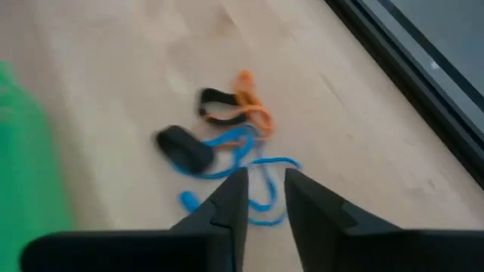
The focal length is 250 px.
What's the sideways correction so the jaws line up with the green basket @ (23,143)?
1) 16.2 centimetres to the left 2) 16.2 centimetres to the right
1
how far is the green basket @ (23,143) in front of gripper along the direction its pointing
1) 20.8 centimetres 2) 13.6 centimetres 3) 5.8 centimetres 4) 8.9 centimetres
3
